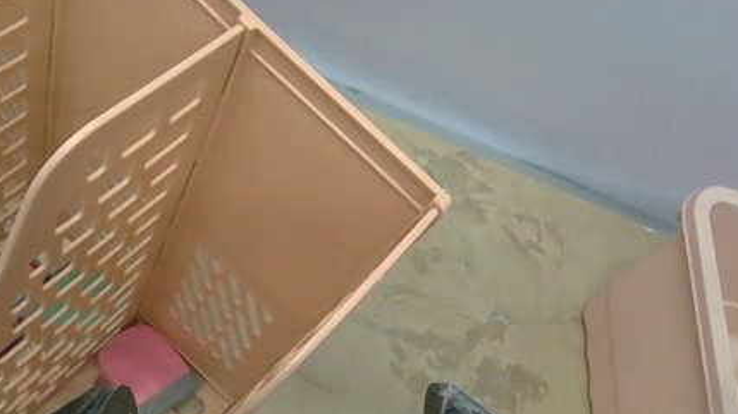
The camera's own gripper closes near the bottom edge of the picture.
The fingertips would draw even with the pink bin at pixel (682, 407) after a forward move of 6in.
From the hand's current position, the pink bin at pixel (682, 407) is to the right.
